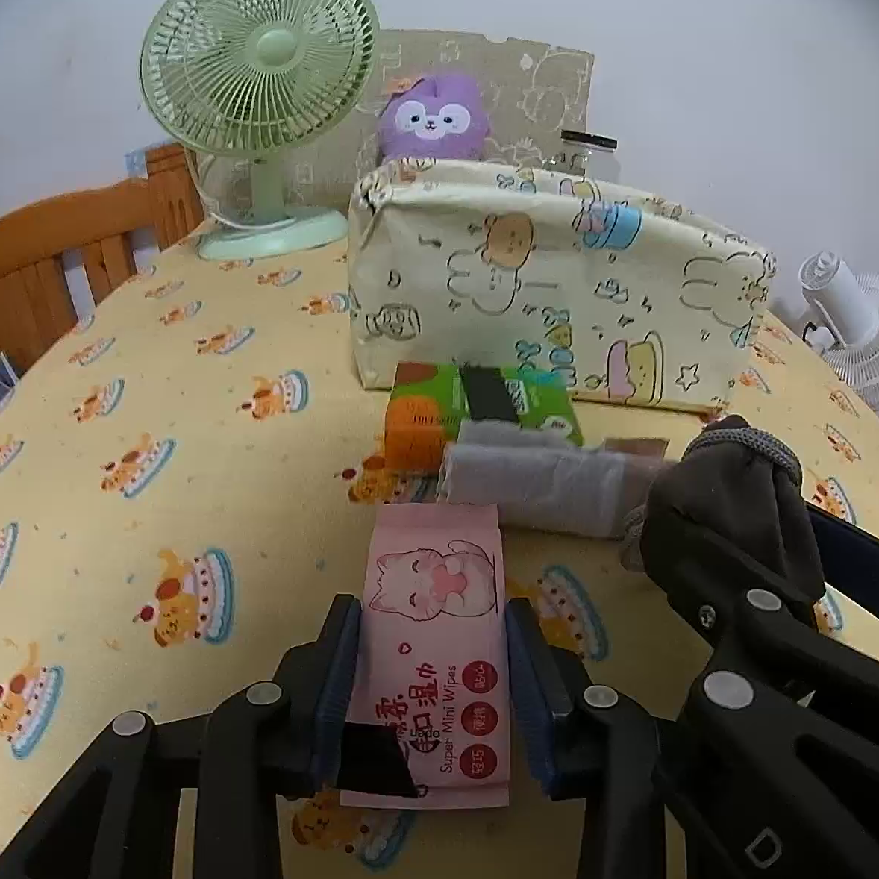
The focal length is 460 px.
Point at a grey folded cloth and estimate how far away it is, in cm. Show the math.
Location: (542, 483)
Endpoints: (544, 531), (562, 437)
Size in pixels = sqrt((562 - 544)^2 + (531 - 437)^2) = 96 px
Physical size: about 3.2 cm
Distance = focal length * physical size / size in pixels = 460 * 3.2 / 96 = 15.3 cm
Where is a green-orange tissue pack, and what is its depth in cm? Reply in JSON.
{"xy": [475, 413], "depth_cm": 16.3}
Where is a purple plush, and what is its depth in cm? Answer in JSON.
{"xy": [434, 122], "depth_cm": 41.8}
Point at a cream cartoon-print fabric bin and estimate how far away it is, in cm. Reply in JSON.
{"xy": [557, 282], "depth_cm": 17.0}
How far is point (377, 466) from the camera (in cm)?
18.1
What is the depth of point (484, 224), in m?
0.152
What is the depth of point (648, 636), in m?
0.129
